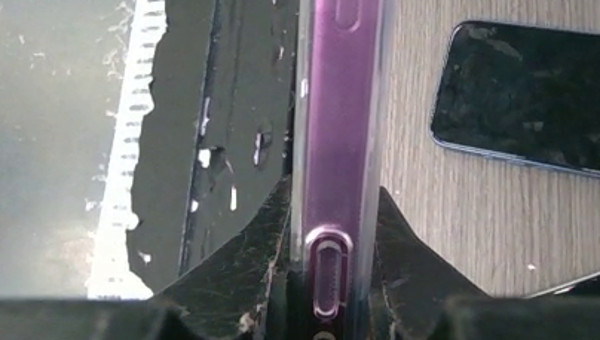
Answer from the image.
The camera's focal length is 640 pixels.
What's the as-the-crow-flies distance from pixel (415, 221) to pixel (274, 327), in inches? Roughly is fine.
10 inches.
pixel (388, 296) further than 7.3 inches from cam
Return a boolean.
False
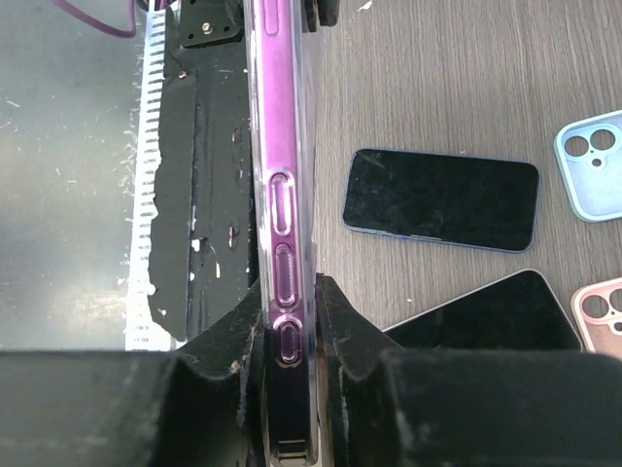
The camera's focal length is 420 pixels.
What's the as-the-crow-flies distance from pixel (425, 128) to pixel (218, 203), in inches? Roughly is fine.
8 inches.
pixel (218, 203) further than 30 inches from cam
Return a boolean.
False
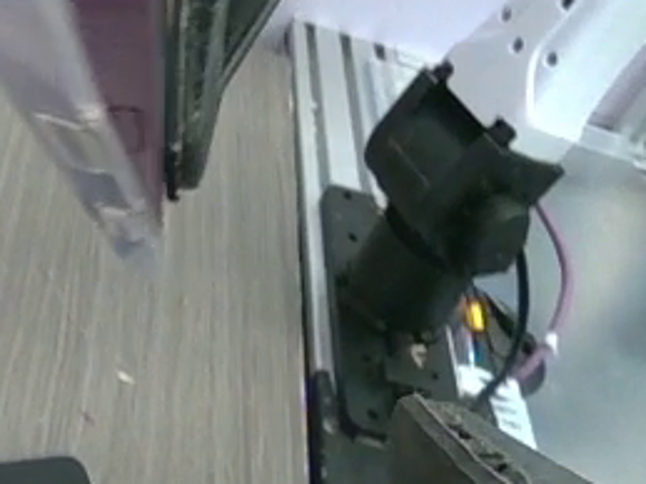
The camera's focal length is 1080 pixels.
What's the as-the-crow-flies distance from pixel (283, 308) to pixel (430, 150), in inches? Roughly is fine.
5 inches.
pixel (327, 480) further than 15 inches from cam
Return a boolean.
True
